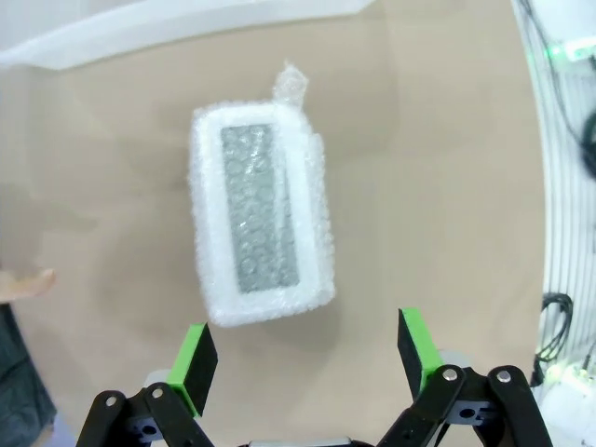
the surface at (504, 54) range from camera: 281 mm
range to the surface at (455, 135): 288 mm
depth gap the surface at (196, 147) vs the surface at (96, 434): 137 mm
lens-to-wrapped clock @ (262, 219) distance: 215 mm
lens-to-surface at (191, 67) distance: 248 mm
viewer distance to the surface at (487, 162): 297 mm
